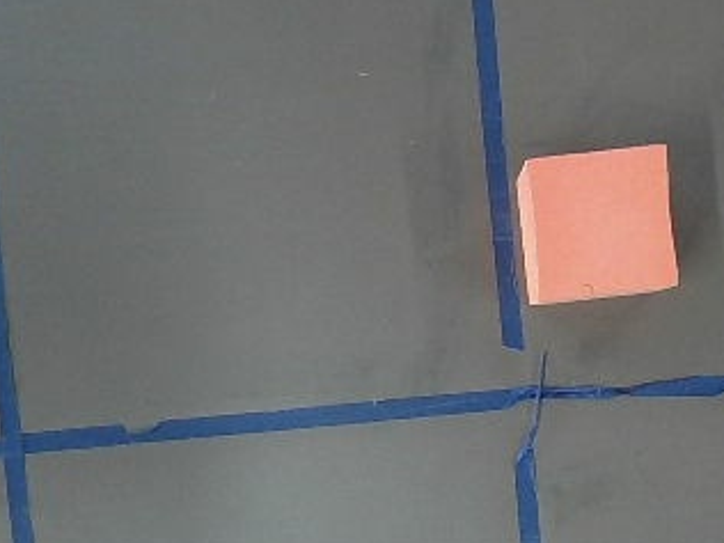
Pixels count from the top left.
Q1. Judging by the image, how wide do you think the orange block seen at (596, 209) is?
A1. ~63 mm

Q2. What's the depth of the orange block seen at (596, 209) in this frame?
A2. ~454 mm

